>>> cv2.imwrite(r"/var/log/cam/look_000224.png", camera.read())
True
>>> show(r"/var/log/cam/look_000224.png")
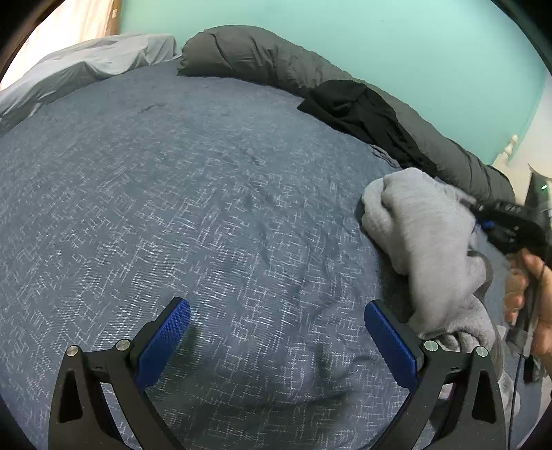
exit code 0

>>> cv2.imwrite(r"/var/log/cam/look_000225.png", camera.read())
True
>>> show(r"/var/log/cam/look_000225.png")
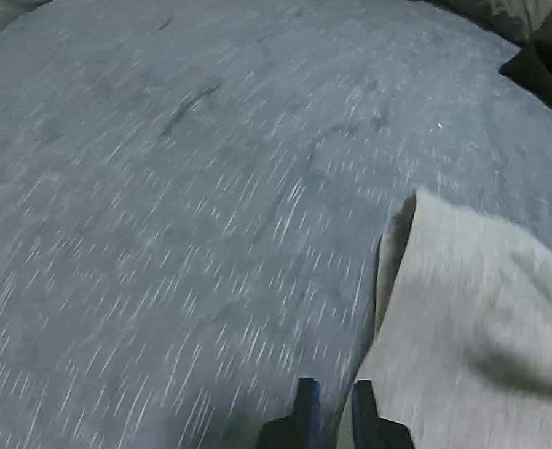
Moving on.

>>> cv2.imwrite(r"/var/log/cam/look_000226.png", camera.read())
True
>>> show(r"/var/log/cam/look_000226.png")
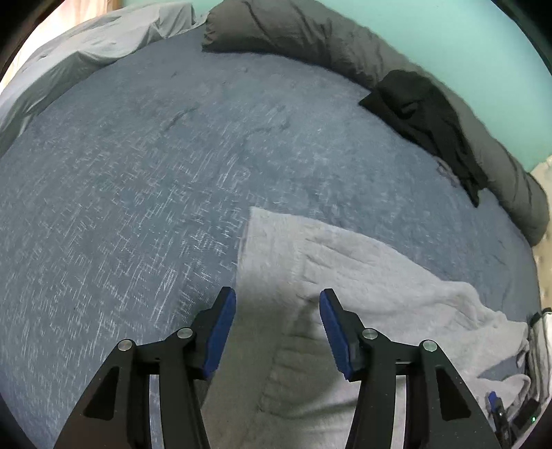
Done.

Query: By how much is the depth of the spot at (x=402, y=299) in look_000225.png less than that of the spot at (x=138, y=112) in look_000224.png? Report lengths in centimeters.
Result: 12.4 cm
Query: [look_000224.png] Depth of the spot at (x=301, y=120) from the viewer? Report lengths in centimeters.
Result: roughly 53.2 cm
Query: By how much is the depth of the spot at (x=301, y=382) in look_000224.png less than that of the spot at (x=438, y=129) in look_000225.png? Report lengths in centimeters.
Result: 17.4 cm
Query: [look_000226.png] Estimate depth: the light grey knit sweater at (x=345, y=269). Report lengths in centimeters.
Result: roughly 19.4 cm
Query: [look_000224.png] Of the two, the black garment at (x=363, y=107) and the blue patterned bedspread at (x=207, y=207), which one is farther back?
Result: the black garment
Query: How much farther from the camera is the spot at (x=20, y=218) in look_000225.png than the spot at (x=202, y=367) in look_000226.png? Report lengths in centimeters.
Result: 15.5 cm
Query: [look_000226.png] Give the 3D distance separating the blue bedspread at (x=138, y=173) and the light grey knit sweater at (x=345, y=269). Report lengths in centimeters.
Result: roughly 24.3 cm
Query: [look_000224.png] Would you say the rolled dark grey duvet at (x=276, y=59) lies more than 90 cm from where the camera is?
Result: no
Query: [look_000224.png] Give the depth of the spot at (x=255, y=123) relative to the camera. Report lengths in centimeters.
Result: roughly 42.2 cm
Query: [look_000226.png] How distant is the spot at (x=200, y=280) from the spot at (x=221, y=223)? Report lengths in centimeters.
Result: roughly 6.1 cm
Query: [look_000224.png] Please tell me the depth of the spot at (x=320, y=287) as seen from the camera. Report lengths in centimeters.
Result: roughly 23.5 cm
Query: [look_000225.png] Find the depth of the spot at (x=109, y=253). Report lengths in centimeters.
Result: roughly 21.2 cm
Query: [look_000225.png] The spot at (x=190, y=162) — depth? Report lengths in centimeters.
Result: roughly 26.5 cm
